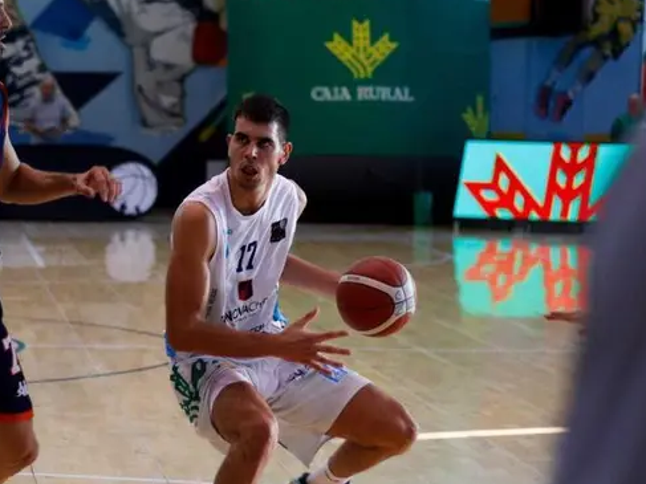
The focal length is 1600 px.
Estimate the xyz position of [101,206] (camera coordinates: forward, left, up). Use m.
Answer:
(19.77, 2.74, 0.44)

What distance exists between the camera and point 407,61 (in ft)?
61.5

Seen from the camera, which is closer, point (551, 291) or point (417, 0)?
point (551, 291)

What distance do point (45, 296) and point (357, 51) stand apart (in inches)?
288

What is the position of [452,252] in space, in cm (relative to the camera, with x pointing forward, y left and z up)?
(1622, -131, -11)

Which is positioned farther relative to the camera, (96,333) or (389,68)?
(389,68)

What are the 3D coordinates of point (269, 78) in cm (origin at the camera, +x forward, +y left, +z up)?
(1888, 63, 192)

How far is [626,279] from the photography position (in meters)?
0.97

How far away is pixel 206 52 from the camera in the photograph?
21.4 m

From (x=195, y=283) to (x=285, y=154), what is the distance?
2.23 ft

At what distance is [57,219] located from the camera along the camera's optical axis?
19.8m

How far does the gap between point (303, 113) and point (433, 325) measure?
311 inches

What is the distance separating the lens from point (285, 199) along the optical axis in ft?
18.1

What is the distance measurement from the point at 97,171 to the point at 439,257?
10.8 metres

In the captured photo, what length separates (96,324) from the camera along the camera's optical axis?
1099 cm

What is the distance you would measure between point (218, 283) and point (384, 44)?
1374cm

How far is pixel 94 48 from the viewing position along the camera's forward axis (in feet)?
69.2

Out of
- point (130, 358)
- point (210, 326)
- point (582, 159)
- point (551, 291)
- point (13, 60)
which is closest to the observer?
point (210, 326)

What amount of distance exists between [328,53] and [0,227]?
439 cm

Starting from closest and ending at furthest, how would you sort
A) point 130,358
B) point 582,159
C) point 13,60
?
point 130,358 → point 582,159 → point 13,60

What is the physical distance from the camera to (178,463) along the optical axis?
692cm

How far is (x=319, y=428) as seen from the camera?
17.3 ft

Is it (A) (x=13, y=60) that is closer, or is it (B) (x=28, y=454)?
(B) (x=28, y=454)
